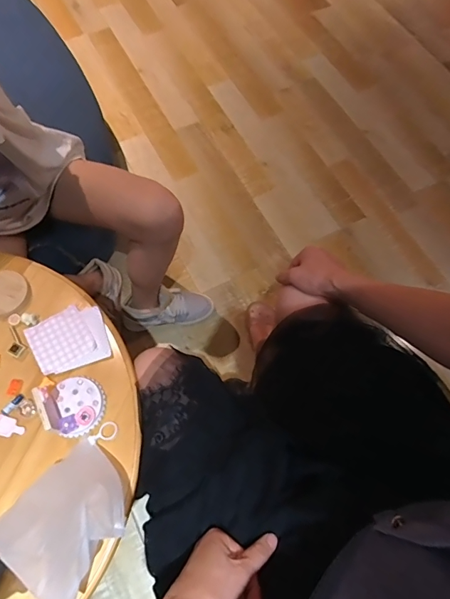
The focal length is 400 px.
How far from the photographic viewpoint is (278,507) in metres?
0.46

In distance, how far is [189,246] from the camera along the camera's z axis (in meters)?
1.18

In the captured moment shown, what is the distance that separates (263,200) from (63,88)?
25.40 inches

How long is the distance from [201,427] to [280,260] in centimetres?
75.7

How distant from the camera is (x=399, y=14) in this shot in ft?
4.79

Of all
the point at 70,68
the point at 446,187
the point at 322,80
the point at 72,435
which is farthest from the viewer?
the point at 322,80

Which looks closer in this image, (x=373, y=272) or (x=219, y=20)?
(x=373, y=272)

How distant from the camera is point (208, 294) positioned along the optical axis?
1.12 m

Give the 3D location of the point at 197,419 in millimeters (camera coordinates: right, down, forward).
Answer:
(-36, 158, 525)

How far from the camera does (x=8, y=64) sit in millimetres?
1041

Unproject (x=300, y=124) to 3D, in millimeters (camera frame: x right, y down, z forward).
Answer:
(251, -586, 1331)

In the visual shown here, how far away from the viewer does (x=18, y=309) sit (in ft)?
1.89

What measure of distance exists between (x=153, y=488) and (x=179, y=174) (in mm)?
1009

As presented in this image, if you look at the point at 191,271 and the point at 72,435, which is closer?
the point at 72,435

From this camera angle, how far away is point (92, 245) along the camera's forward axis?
1.15 meters

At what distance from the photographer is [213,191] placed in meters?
1.25

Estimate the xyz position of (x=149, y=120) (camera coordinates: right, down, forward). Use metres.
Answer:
(-0.254, -0.600, 1.337)

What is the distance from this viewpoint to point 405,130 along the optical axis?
1.30 meters

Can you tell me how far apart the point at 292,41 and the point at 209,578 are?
1632mm

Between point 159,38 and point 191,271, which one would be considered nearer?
point 191,271

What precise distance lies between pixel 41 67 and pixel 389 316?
1.10m

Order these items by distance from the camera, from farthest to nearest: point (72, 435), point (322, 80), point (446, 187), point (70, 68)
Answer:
point (322, 80)
point (446, 187)
point (70, 68)
point (72, 435)

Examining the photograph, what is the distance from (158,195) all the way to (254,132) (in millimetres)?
741
